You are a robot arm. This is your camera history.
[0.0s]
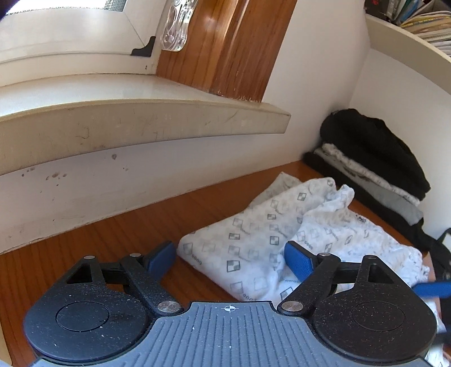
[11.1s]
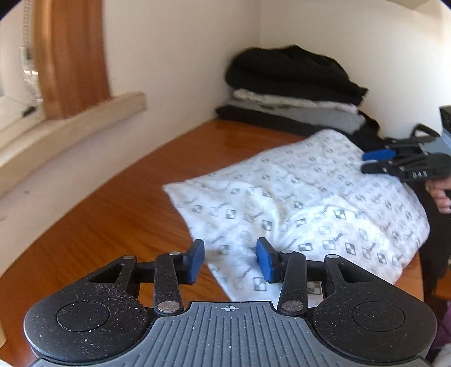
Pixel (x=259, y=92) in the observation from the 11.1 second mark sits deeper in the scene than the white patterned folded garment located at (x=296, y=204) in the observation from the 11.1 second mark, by 24.8 cm.
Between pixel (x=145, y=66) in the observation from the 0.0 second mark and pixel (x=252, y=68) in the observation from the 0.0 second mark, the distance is 12.3 cm.
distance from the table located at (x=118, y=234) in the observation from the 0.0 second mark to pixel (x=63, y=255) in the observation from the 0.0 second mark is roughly 5.3 cm
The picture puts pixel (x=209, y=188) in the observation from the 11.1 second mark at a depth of 22.7 cm.
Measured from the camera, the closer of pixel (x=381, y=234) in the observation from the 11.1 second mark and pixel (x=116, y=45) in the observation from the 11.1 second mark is pixel (x=381, y=234) in the observation from the 11.1 second mark.
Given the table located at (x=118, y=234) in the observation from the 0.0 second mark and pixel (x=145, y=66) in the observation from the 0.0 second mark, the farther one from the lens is pixel (x=145, y=66) in the observation from the 0.0 second mark.
